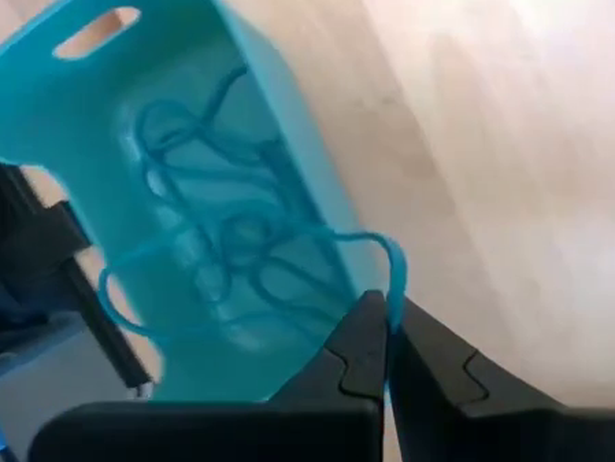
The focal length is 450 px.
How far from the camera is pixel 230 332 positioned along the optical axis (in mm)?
217

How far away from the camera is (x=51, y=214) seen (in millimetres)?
231

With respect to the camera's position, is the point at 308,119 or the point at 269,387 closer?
the point at 308,119

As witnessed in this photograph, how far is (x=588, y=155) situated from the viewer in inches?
6.02

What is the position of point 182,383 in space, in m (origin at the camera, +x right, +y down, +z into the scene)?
(-0.052, 0.064, 0.192)

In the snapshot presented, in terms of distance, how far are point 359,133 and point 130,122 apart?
102mm

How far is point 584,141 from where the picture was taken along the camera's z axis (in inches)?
5.99

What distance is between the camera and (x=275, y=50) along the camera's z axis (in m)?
0.175

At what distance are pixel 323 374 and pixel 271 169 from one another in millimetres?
136

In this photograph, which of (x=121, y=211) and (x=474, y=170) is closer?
(x=474, y=170)

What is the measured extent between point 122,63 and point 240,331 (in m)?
0.125

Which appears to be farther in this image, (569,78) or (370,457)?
(569,78)

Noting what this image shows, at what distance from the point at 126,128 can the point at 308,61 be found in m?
0.087

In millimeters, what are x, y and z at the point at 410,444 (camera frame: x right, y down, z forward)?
(19, 39, 80)

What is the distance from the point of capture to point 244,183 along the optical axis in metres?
0.197

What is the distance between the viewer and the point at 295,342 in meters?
0.208

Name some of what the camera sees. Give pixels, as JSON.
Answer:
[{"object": "thin turquoise rubber band", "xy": [397, 270]}]

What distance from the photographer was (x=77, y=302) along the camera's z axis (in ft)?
0.816
